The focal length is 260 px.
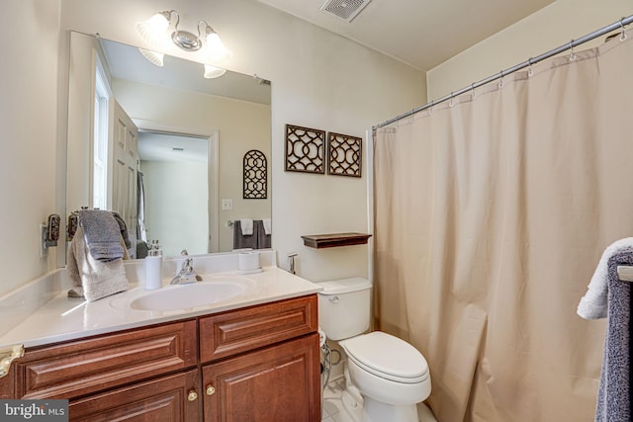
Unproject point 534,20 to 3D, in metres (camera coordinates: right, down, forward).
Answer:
(1.38, -1.21, 1.63)

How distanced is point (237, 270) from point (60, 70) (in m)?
1.19

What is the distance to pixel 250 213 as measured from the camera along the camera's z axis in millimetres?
1523

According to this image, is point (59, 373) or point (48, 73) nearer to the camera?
point (59, 373)

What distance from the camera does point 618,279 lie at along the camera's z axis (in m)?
0.42

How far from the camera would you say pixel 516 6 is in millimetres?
1581

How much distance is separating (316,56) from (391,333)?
202cm

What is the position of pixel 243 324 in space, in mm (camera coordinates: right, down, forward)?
(-272, 426, 964)

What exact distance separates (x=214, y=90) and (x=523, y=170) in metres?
1.65

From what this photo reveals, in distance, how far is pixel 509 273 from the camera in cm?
123

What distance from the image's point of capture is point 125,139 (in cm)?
126

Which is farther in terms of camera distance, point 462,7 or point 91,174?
point 462,7

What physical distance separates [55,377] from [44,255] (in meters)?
0.53

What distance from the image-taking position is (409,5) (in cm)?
158

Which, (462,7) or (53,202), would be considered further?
(462,7)

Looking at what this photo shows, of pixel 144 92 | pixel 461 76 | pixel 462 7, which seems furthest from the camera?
pixel 461 76

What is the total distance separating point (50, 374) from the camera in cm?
70

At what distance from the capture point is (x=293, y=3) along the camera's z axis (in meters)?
1.56

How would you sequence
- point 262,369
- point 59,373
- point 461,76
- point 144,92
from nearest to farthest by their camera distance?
1. point 59,373
2. point 262,369
3. point 144,92
4. point 461,76

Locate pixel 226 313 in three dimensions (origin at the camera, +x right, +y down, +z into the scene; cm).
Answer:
(-32, 37, 93)

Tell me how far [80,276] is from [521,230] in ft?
6.22

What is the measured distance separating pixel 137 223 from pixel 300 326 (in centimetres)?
95

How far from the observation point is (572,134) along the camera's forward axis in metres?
1.08
